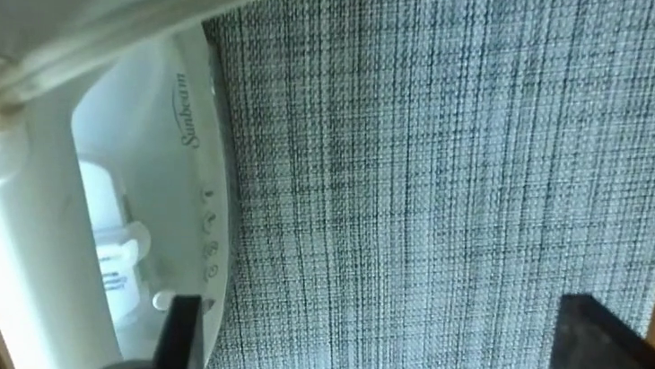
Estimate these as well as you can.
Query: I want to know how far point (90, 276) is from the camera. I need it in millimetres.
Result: 181 millimetres
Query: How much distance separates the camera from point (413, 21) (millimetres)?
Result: 286 millimetres
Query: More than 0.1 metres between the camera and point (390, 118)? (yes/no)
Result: yes
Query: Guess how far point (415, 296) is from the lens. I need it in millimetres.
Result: 347 millimetres
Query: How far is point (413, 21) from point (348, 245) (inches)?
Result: 4.3 inches
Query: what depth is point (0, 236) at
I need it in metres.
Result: 0.158 metres
